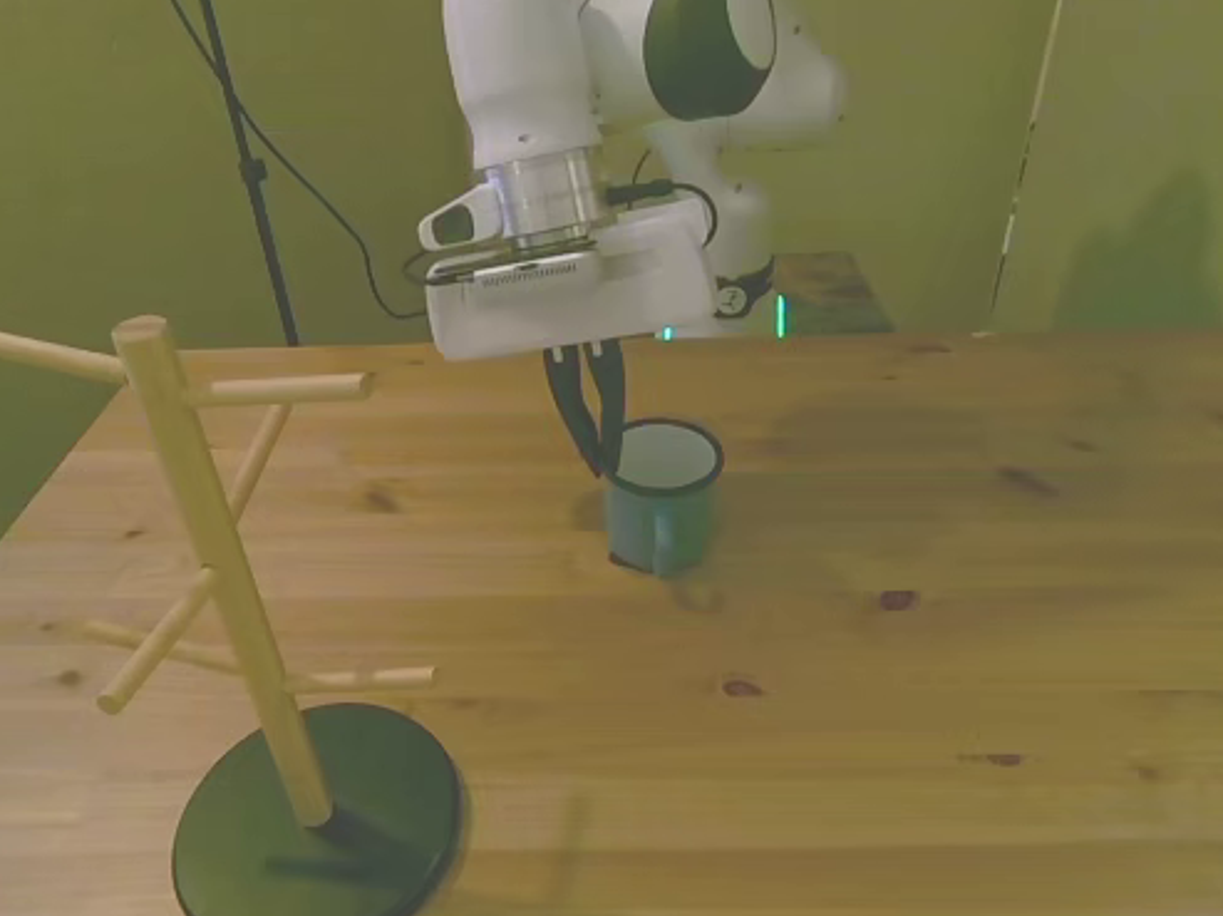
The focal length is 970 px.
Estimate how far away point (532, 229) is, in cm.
61.6
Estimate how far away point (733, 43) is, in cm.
59.4
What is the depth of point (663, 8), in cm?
59.9
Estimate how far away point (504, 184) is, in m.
0.61
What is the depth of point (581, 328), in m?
0.66
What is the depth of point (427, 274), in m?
0.66
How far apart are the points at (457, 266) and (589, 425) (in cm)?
14.2
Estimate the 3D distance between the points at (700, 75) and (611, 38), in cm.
6.8
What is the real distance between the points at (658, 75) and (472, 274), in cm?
17.7
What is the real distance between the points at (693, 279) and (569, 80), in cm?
14.5
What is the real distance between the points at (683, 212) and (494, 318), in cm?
14.7
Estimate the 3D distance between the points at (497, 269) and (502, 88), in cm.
12.0
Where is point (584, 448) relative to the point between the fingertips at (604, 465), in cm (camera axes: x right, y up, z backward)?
-1.4, 1.3, 1.2
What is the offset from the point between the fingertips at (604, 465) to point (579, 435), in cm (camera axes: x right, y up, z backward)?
-1.8, 2.2, 1.5
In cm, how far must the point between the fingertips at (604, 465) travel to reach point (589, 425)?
3.5
